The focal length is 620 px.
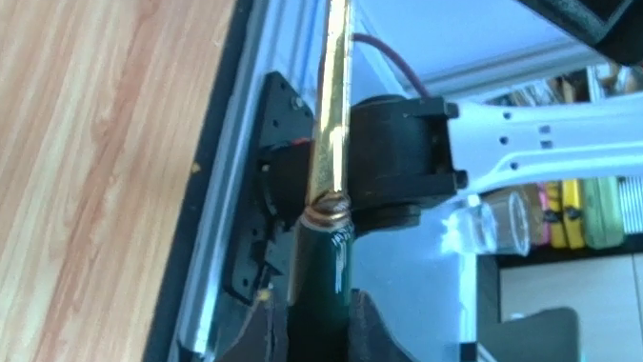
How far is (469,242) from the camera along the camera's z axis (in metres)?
0.889

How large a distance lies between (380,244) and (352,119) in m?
0.282

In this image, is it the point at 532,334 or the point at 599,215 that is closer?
the point at 532,334

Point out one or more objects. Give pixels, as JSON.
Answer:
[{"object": "yellowish utensil", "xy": [331, 50]}]

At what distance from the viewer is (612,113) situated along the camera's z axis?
0.423 m

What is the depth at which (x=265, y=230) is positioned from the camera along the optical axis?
472mm

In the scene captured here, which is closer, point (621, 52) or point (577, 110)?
point (621, 52)

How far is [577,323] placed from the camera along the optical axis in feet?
6.613

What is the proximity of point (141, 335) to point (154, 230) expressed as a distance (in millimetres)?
65

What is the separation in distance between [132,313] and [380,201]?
0.168 m

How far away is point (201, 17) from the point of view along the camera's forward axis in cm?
46.6

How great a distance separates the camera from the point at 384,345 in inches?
4.20

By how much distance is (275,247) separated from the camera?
0.473 meters

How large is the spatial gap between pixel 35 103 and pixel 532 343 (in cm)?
198.6

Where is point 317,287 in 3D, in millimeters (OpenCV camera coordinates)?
(-1, 19, 110)

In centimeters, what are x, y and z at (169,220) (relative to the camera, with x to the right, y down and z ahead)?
(-9.7, 2.6, 39.4)

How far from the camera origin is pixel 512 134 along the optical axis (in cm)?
41.3

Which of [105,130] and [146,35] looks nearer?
[105,130]
